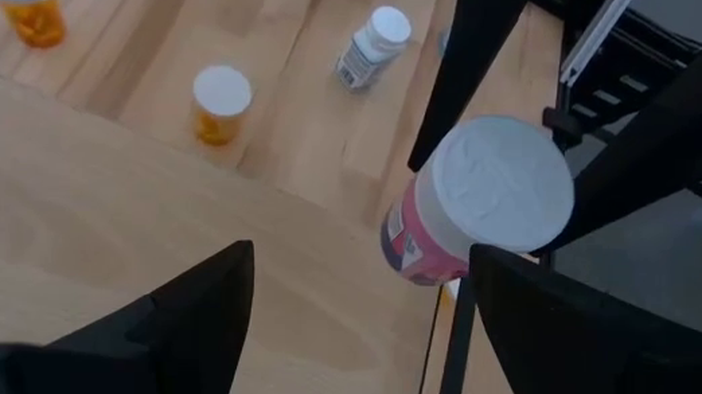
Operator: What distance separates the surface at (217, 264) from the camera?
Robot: Around 87 mm.
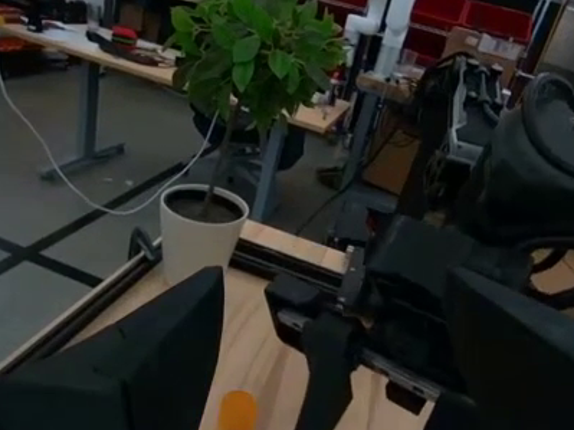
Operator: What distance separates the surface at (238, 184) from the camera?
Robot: Around 3171 mm.
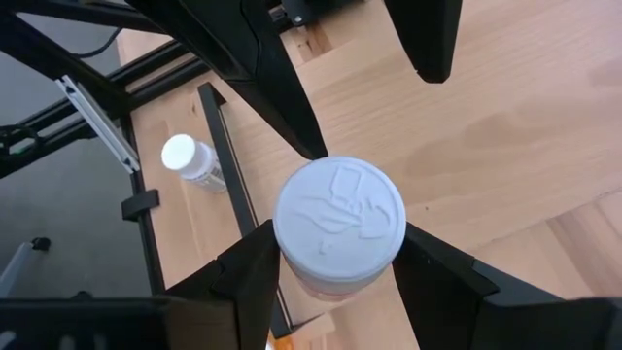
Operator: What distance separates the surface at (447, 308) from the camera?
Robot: Around 69 mm.
